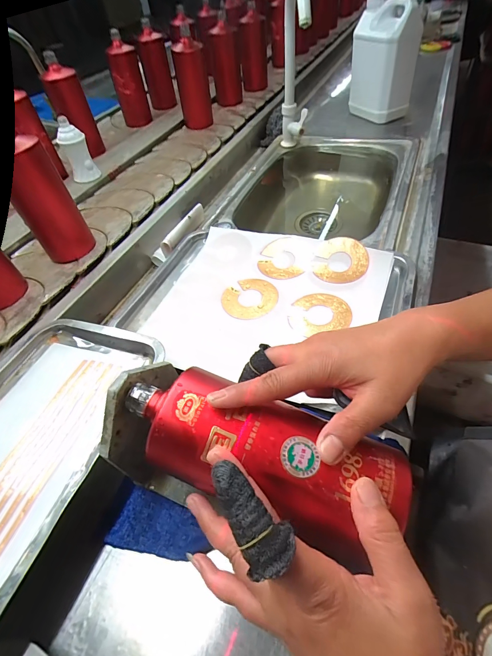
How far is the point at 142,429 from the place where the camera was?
0.275 meters

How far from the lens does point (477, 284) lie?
1.134m

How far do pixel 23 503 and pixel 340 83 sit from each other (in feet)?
6.961

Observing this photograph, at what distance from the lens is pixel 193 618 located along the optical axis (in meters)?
0.262

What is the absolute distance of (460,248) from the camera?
3.726 ft

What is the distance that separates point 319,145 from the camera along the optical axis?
0.860 meters

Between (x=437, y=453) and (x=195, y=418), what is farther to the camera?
(x=437, y=453)

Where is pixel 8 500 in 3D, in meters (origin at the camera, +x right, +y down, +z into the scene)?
(-0.215, 0.156, 0.296)

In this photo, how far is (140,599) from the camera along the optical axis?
0.902 feet

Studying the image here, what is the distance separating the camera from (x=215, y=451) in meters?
0.207

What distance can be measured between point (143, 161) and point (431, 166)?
657 mm

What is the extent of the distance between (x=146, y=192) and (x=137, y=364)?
486 millimetres

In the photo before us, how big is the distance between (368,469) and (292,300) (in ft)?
0.972

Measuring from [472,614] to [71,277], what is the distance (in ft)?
1.970

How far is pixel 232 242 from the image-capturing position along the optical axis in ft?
1.902

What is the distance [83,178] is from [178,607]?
81.1 cm

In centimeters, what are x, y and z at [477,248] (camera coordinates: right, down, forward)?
(79.7, -27.3, 112.6)

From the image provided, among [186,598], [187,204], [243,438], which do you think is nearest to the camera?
[243,438]

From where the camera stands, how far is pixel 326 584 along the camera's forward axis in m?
0.166

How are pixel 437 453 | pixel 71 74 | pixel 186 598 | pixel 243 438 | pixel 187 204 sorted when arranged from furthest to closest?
1. pixel 71 74
2. pixel 187 204
3. pixel 437 453
4. pixel 186 598
5. pixel 243 438

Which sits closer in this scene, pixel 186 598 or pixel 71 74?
pixel 186 598

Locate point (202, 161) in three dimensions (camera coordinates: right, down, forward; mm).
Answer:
(-103, -392, 767)
